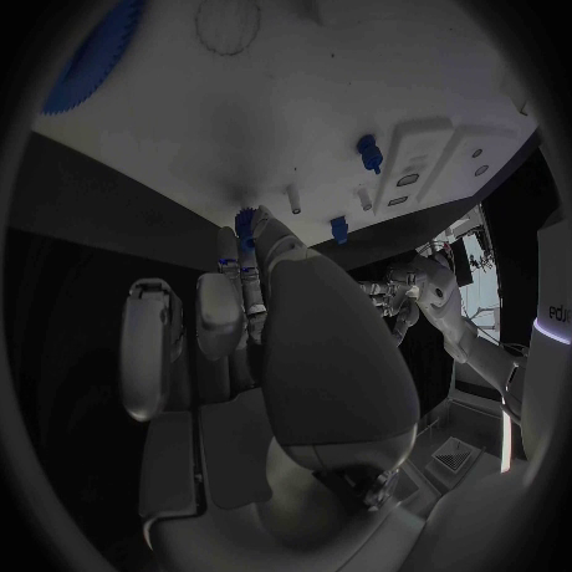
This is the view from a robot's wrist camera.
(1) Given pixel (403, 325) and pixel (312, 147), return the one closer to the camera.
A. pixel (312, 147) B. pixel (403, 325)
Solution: A
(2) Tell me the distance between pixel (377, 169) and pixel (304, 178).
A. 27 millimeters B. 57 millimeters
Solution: B
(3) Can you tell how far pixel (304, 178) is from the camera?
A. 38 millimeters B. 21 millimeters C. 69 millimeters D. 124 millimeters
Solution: D
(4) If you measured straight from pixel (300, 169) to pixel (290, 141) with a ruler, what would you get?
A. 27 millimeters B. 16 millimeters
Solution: A
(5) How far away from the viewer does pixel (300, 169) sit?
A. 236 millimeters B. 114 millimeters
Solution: B
